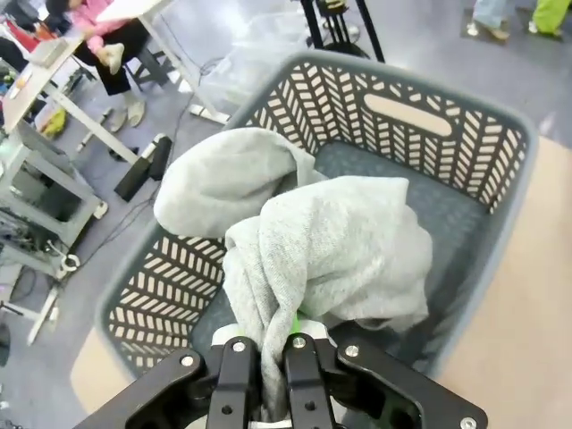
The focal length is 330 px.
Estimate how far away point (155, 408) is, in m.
0.08
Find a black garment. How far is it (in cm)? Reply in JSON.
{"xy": [131, 35], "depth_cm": 180.2}
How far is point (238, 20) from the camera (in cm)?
232.3
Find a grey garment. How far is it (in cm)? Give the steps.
Pixel: (219, 185)
Edge pixels: (157, 220), (291, 144)
Apparent size = √((291 - 157)² + (220 - 144)²) = 154 px
Physical size ≈ 11.8 cm
Depth = focal length · physical size / apparent size = 330 · 11.8 / 154 = 25.3 cm
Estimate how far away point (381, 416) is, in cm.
8.7
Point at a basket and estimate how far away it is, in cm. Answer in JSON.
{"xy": [370, 118], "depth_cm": 29.4}
